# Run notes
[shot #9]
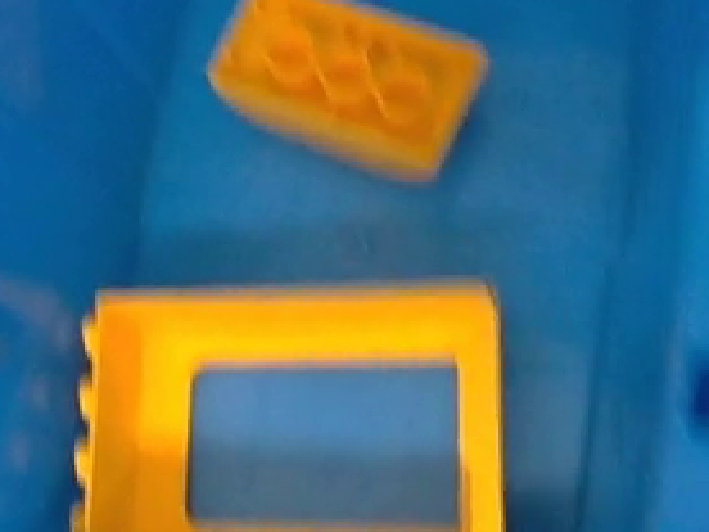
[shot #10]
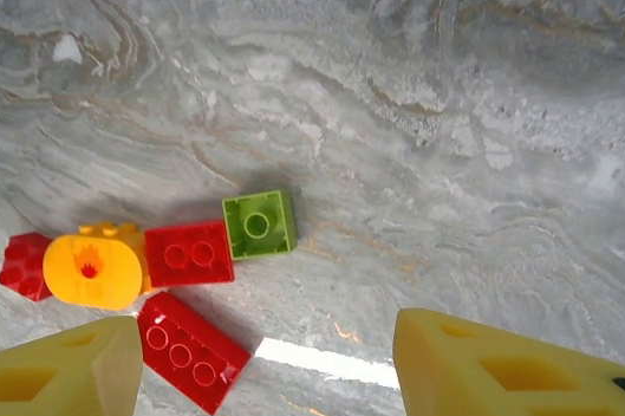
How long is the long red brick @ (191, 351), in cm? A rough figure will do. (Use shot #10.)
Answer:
6 centimetres.
